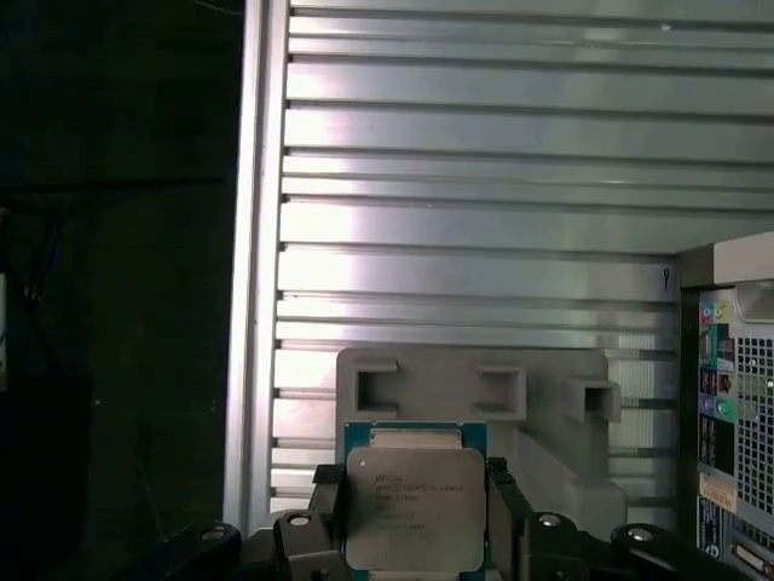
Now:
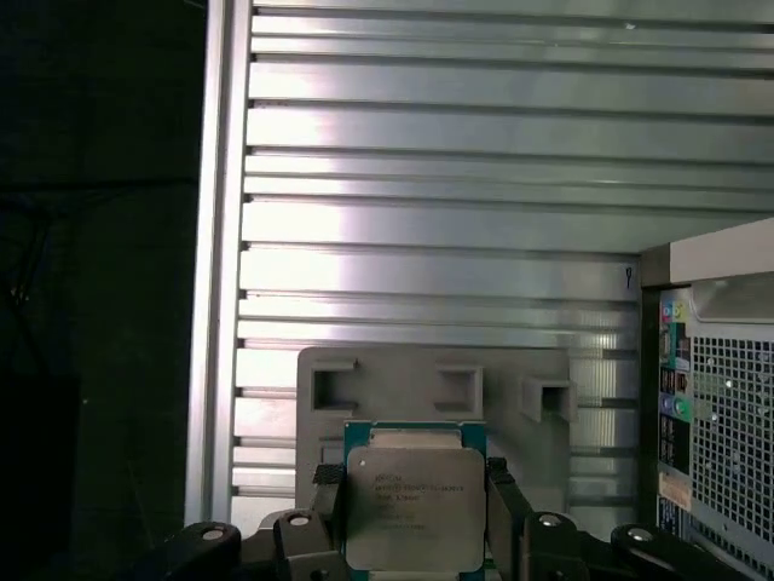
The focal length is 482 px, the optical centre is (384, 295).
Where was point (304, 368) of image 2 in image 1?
[344, 369]
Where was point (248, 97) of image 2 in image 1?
[286, 98]
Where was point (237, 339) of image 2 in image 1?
[275, 340]
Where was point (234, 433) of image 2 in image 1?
[272, 434]
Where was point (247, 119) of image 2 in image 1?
[284, 119]
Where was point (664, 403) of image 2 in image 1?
[705, 404]
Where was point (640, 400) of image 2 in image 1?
[679, 400]
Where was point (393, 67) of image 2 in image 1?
[429, 68]
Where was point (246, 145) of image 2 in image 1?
[283, 146]
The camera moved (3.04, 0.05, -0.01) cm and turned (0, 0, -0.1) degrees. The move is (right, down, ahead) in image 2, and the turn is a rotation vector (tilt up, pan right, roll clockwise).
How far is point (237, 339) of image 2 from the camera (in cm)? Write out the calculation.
In image 1: (275, 340)
Lens distortion: small
Without the rotation = (275, 340) rotated by (0, 0, 0.1) degrees = (275, 340)
Parallax in x = 275 - 237 = 38 px
Pixels from centre = 275 - 384 = -109 px
Depth = (focal length · move right - pixels from centre · move ahead) / parallax = (482 · 3.04 - (-109) · (-0.01)) / 38 = (1465.28 - 1.09) / 38 = 1464.19 / 38 = 38.5 cm
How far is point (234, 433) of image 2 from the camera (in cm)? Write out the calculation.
In image 1: (272, 434)
Lens distortion: small
Without the rotation = (272, 434) rotated by (0, 0, 0.1) degrees = (272, 434)
Parallax in x = 272 - 234 = 38 px
Pixels from centre = 272 - 384 = -112 px
Depth = (focal length · move right - pixels from centre · move ahead) / parallax = (482 · 3.04 - (-112) · (-0.01)) / 38 = (1465.28 - 1.12) / 38 = 1464.16 / 38 = 38.5 cm
